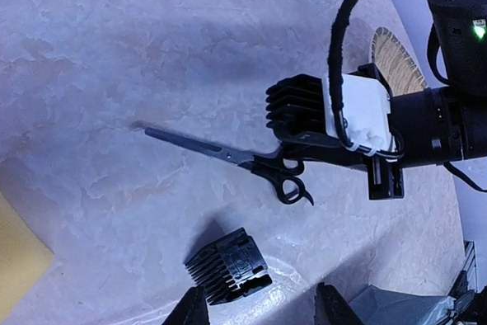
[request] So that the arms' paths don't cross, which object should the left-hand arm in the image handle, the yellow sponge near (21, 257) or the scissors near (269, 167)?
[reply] the yellow sponge
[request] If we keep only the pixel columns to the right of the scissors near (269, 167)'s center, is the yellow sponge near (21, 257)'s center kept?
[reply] no
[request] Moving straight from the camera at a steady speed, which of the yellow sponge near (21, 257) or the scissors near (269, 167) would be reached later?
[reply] the scissors
